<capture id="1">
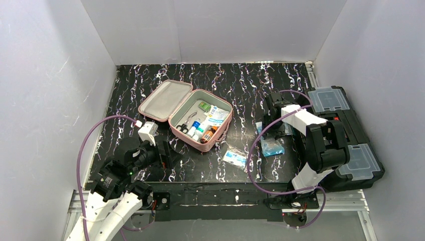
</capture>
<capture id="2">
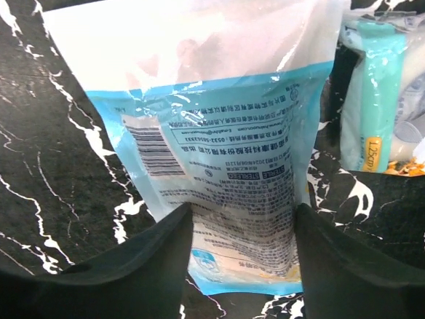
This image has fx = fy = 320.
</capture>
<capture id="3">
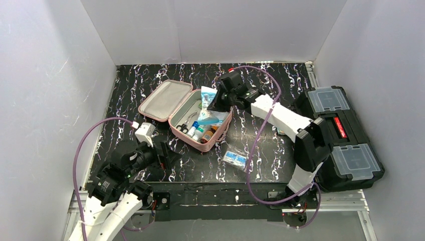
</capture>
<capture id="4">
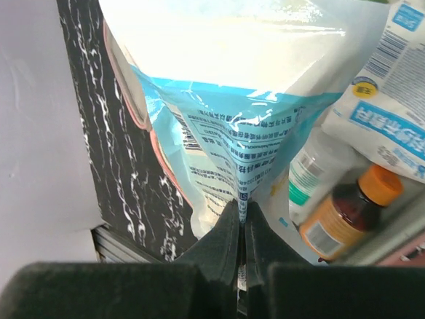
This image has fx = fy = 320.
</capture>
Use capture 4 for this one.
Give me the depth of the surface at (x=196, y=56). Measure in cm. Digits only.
10.1
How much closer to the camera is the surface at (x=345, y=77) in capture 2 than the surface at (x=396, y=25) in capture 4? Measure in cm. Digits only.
6.9
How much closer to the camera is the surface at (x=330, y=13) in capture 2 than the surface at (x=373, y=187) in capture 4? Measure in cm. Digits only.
13.3
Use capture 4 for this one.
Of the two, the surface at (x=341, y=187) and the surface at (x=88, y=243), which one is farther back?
surface at (x=88, y=243)
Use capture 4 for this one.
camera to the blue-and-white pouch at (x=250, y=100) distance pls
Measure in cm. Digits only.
9.9
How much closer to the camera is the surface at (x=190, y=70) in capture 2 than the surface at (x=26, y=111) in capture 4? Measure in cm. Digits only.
50.3
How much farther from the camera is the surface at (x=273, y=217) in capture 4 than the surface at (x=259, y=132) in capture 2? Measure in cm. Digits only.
5.0
